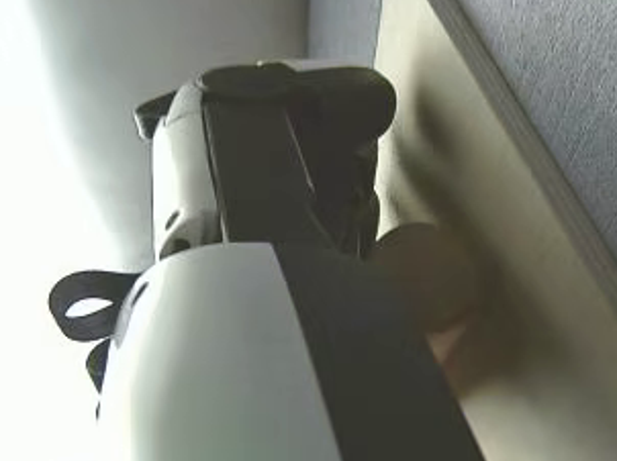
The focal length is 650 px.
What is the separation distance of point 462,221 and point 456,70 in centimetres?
3.3

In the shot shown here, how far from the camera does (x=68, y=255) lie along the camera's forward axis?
359 millimetres

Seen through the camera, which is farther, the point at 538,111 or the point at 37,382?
the point at 37,382

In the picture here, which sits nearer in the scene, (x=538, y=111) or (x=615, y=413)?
(x=615, y=413)

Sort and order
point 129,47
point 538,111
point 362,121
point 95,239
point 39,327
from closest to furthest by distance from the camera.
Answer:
point 538,111 < point 362,121 < point 129,47 < point 95,239 < point 39,327

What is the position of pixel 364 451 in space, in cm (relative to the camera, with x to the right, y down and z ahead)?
(0.5, 2.1, 5.8)

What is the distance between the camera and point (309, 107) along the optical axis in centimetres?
13.6

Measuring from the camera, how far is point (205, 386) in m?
0.06

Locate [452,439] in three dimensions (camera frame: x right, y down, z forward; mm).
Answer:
(14, 21, 62)

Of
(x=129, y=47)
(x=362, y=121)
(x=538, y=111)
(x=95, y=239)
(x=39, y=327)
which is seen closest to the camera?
(x=538, y=111)

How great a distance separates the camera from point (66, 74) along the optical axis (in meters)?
0.28

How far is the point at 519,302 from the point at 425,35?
0.219 ft

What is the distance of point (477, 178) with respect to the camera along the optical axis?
0.14m

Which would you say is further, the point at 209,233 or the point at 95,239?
the point at 95,239

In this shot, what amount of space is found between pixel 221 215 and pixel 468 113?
2.71 inches

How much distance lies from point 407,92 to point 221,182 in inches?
3.37

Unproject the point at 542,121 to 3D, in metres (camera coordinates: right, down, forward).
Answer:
(0.045, -0.021, 0.125)

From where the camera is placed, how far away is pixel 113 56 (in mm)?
281

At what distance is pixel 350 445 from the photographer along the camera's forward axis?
0.192ft

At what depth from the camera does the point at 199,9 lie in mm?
273

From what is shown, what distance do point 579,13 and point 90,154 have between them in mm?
246

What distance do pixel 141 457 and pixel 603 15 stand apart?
9.5 cm

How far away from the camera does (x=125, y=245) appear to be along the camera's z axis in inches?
14.03
